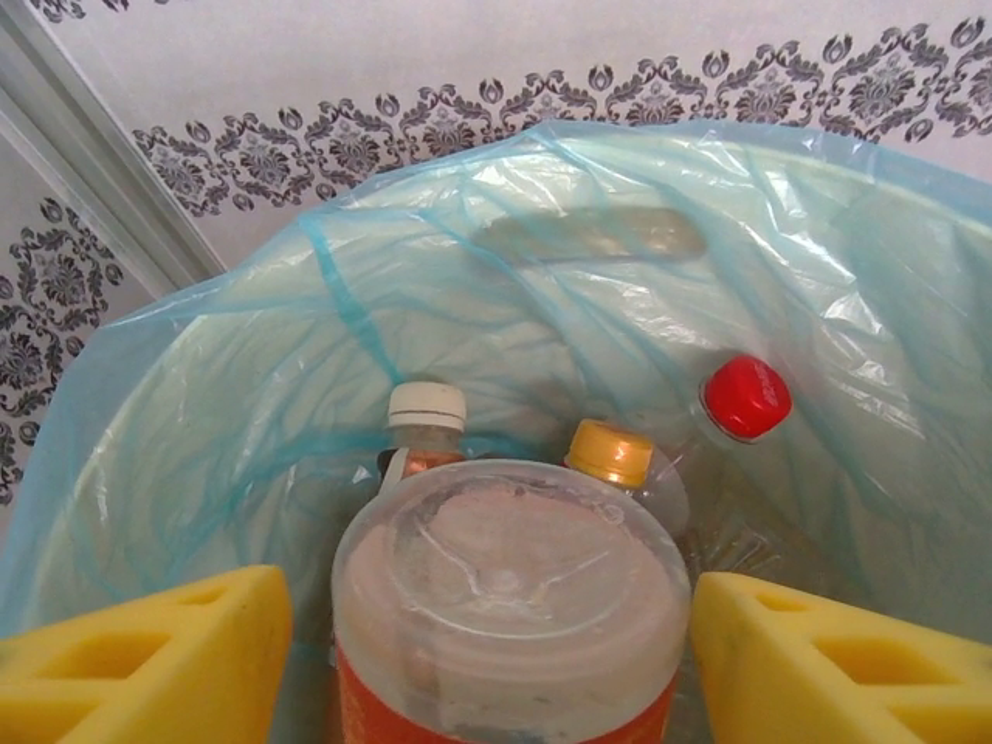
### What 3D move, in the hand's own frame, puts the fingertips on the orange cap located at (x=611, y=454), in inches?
The hand-frame displacement from the fingertips to the orange cap located at (x=611, y=454) is 1.8 inches to the right, 2.1 inches down and 4.8 inches forward.

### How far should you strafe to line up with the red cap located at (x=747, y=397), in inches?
Probably 3.8 inches to the right.

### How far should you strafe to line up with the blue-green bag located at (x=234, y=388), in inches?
Probably 3.2 inches to the left.

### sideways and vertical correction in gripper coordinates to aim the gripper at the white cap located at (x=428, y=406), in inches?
To center the white cap located at (x=428, y=406) on the tool axis, the gripper moves 1.0 inches to the left and 1.8 inches down.

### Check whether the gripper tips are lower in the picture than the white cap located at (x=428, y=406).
Yes.

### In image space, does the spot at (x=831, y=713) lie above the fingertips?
No.

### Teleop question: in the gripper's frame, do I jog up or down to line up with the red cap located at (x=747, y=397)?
For pointing at the red cap located at (x=747, y=397), the required vertical shift in the gripper frame is down.

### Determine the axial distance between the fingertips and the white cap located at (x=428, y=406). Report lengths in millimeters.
About 143 millimeters.

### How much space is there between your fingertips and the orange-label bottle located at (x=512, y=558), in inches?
Around 0.3 inches to the orange-label bottle located at (x=512, y=558).

